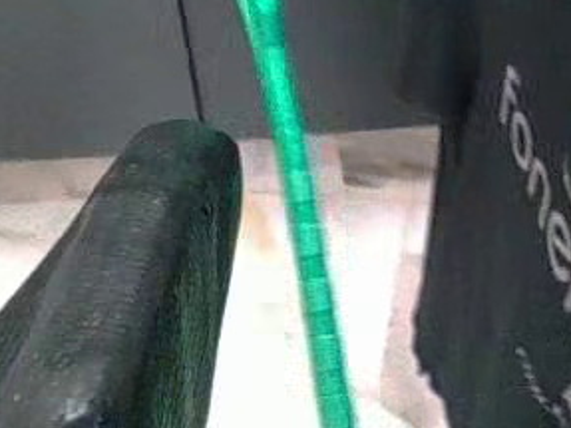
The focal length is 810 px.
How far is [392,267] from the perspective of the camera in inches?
38.97

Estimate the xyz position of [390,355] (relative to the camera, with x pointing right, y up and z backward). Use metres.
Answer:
(0.118, -0.156, -0.929)

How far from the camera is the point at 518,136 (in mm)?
342

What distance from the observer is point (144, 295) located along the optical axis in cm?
6.6

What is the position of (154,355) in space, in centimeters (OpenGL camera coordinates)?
(-1.0, -1.0, -6.4)

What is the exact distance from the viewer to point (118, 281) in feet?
0.217

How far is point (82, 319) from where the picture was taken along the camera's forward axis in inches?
2.50

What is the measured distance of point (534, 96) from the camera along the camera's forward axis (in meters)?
0.314

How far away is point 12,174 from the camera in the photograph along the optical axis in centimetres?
111.4

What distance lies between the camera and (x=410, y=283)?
3.217 ft

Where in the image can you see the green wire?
[289,152]
